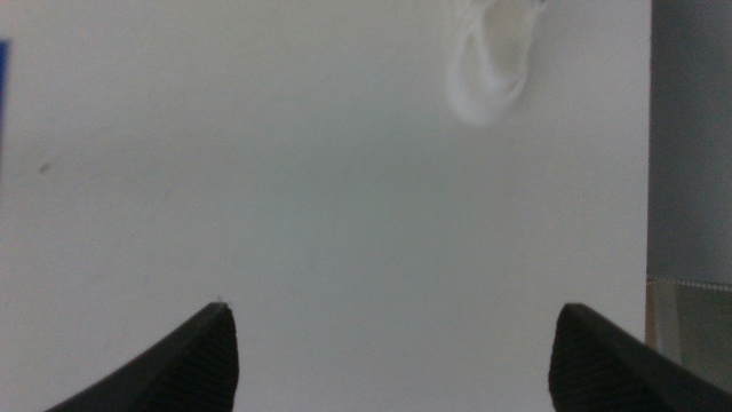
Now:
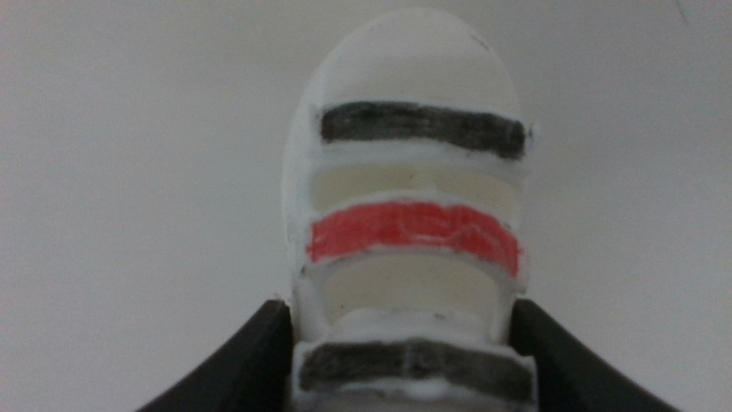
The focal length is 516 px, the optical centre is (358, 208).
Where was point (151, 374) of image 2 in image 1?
[328, 69]
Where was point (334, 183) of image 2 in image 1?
out of view
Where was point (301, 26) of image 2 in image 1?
out of view
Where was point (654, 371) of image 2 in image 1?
[570, 69]
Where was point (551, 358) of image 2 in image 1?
on the gripper
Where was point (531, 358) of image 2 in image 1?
on the gripper
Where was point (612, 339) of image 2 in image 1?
[548, 53]
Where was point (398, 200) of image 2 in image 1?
out of view
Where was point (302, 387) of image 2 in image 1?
moved
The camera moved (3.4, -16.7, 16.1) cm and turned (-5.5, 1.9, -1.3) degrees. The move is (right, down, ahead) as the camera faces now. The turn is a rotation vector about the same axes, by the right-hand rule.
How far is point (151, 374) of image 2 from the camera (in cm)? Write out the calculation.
Match in image 1: (328, 69)
Lens distortion: small
Without the rotation = (328, 69) rotated by (5.5, -1.9, 1.3) degrees = (313, 13)
Disparity in y = 13 − 374 = -361 px
Pixels from centre = 13 − 208 = -195 px
Depth = (focal length × move down − pixels from centre × move ahead) ÷ disparity = (516 × (-16.7) − (-195) × 16.1) ÷ (-361) = (-8617.2 − (-3139.5)) ÷ (-361) = -5477.7 ÷ (-361) = 15.2 cm
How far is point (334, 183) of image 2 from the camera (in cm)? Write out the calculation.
Match in image 1: out of view, so can't triangulate
Depth ≈ 9.8 cm
